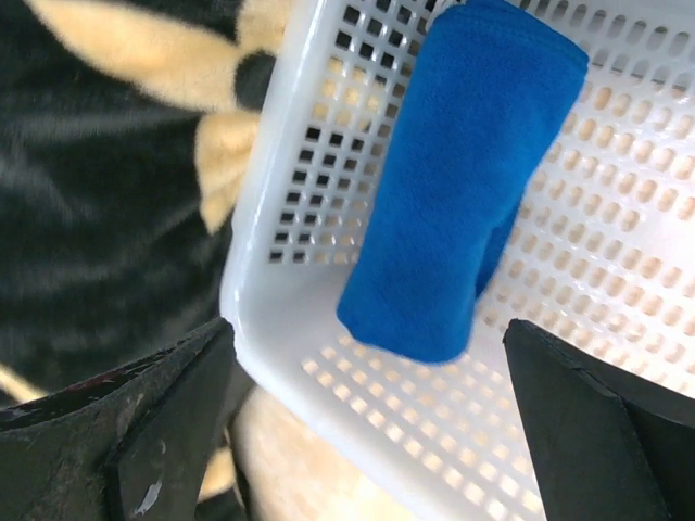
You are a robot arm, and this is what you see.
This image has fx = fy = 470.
remaining end effector advance to the dark blue towel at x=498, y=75? Answer in a sentence.
Projected onto the approach axis, the distance from the fingertips to the dark blue towel comes to 3.9 inches.
How far do the fingertips need to slide left or right to match up with the dark blue towel? Answer in a sentence.
With respect to the gripper tips, the lateral displacement of the dark blue towel is 2.0 inches to the right.
